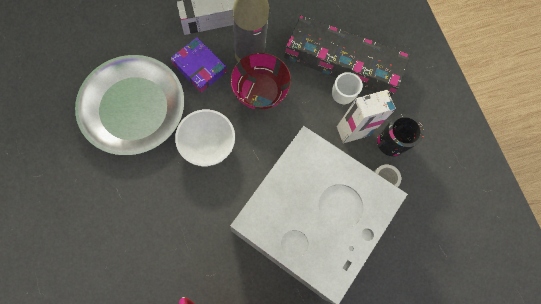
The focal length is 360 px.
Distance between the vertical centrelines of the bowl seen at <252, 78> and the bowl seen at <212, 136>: 0.116 metres
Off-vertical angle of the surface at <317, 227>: 90 deg
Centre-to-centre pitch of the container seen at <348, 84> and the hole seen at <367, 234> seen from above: 0.218 metres
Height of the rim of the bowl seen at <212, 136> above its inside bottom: 0.029 metres
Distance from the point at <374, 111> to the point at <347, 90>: 0.118 metres
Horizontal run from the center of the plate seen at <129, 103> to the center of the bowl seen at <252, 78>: 0.193 metres
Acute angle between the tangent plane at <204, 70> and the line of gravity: 90 deg
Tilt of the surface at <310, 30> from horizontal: 0 deg
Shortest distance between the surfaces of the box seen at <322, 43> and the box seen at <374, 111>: 0.049 metres
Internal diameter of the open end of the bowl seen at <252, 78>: 0.084 metres
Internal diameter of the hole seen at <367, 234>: 0.015 metres
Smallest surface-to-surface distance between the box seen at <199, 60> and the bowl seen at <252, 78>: 0.022 metres
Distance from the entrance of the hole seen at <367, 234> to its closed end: 0.008 metres
